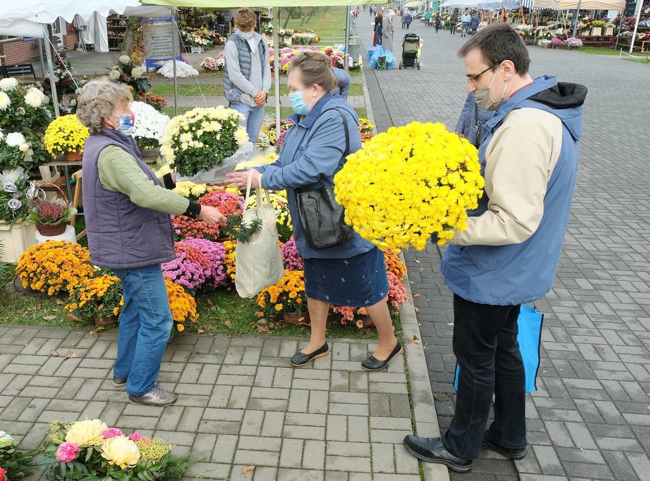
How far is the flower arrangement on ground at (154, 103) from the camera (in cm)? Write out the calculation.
Opposite edges: (146, 94), (165, 107)
Physical size ~ 29.9 cm
Size in pixels = sqrt((165 - 146)**2 + (107 - 94)**2) = 23 px
Focal length ~ 560 px
Distance from the camera = focal length * physical size / size in pixels = 560 * 29.9 / 23 = 728.0 cm
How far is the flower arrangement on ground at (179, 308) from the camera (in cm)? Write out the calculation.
Opposite edges: (168, 279), (180, 331)
Physical size ~ 40.1 cm
Size in pixels = sqrt((180 - 168)**2 + (331 - 279)**2) = 53 px
Distance from the camera = focal length * physical size / size in pixels = 560 * 40.1 / 53 = 423.7 cm
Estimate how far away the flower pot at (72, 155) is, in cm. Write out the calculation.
Opposite edges: (64, 156), (82, 156)
Physical size ~ 18.1 cm
Size in pixels = 82 - 64 = 18 px
Distance from the camera = focal length * physical size / size in pixels = 560 * 18.1 / 18 = 563.1 cm
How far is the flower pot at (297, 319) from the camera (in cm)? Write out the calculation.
Opposite edges: (283, 318), (309, 318)
Physical size ~ 20.4 cm
Size in pixels = 309 - 283 = 26 px
Distance from the camera = focal length * physical size / size in pixels = 560 * 20.4 / 26 = 439.4 cm
